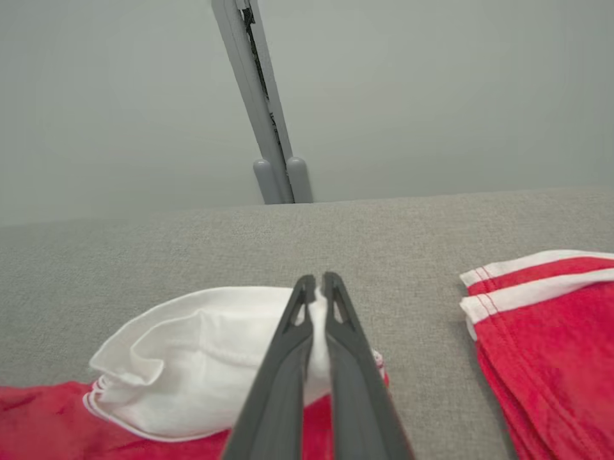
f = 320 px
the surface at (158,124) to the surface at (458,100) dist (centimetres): 55
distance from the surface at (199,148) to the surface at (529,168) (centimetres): 65
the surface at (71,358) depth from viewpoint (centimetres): 23
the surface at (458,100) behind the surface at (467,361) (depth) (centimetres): 35
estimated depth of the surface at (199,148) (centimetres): 67
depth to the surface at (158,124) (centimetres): 65
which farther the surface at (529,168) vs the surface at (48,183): surface at (48,183)
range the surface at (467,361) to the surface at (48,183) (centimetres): 99
